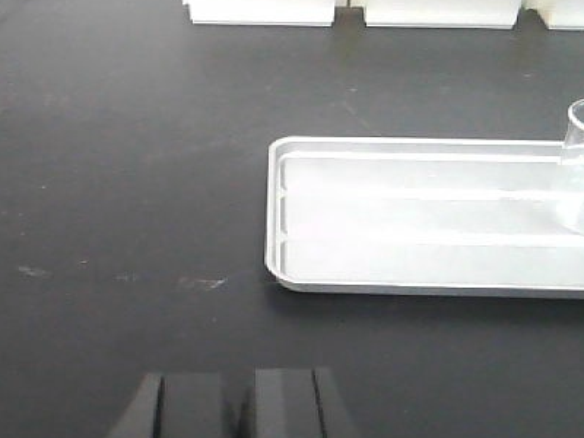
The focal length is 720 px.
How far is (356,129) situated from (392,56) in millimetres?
139

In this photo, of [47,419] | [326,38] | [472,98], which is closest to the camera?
[47,419]

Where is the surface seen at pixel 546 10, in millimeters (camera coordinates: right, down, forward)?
(223, -183, 663)

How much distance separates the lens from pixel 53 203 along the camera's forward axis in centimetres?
40.9

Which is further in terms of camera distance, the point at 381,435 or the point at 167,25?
the point at 167,25

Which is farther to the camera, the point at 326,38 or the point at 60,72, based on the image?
the point at 326,38

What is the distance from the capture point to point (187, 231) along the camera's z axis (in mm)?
391

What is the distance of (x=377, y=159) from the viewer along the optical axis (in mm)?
454

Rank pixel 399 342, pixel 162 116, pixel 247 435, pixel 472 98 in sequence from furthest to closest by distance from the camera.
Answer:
pixel 472 98
pixel 162 116
pixel 399 342
pixel 247 435

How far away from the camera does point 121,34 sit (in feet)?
2.115

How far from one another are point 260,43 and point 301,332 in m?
0.366

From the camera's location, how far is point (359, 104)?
0.532m

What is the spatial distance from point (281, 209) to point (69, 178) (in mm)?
134

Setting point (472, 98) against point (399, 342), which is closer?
point (399, 342)

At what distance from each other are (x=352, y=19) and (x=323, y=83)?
150 millimetres

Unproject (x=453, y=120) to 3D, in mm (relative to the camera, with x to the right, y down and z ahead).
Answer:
(111, -68, 512)

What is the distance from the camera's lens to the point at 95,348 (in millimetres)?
315

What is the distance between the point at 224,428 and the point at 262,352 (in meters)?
0.220

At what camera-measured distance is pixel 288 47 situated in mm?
625

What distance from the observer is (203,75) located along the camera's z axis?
573 millimetres

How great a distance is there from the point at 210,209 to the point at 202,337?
0.106m

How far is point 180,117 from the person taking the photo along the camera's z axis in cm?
50.8

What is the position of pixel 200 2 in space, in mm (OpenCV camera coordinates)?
(-82, -195, 649)
